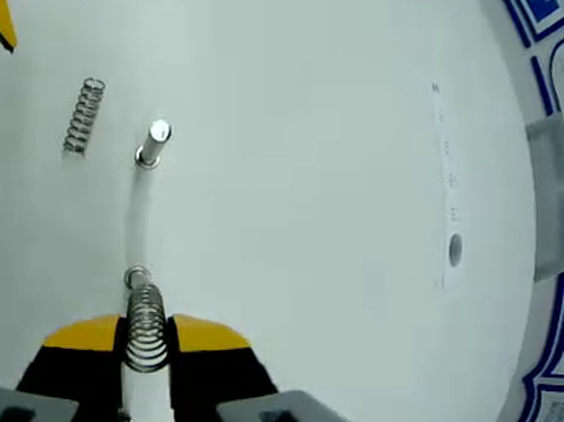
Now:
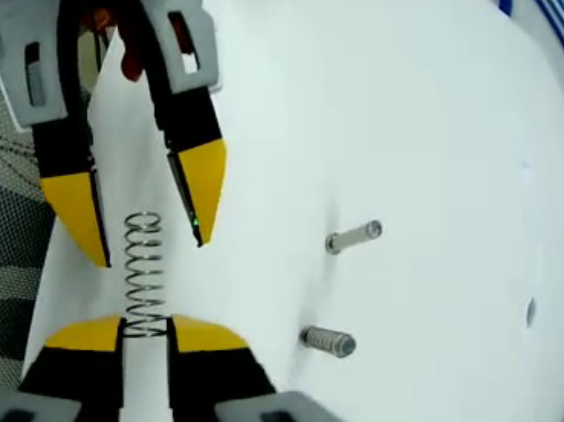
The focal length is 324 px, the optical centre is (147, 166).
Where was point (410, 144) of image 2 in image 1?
[264, 51]
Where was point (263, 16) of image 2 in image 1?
out of view
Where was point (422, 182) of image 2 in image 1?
[279, 91]
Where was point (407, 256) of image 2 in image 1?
[255, 171]
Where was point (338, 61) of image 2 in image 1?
out of view
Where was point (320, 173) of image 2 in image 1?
[134, 81]
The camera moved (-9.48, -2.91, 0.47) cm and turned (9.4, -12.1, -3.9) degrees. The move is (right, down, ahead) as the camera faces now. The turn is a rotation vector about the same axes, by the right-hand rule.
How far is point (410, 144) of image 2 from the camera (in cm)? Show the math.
Same point in image 1: (264, 51)
Lens distortion: too large to triangulate
Depth: about 23.7 cm
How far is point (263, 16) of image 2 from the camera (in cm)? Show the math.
Same point in image 1: out of view, so can't triangulate
Depth: about 30.1 cm
